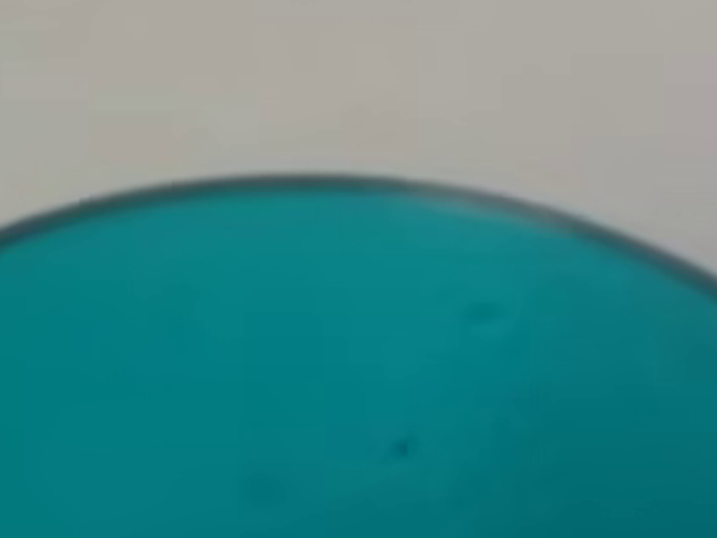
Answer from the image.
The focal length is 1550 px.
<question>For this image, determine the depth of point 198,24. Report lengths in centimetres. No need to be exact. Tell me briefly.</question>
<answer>Looking through the camera, point 198,24 is about 28 cm away.</answer>
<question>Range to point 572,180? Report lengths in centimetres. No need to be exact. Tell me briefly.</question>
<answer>The distance from the camera to point 572,180 is 25 cm.</answer>
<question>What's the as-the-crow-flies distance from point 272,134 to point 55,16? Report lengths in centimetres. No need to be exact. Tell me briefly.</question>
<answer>The segment joining point 272,134 and point 55,16 has a length of 5 cm.</answer>
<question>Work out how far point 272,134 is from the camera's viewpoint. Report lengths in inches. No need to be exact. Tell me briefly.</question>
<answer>Relative to the camera, point 272,134 sits at a depth of 10 in.</answer>
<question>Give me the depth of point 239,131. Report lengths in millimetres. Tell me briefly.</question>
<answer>Point 239,131 lies at roughly 256 mm from the camera.</answer>
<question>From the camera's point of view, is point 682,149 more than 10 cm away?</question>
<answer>yes</answer>
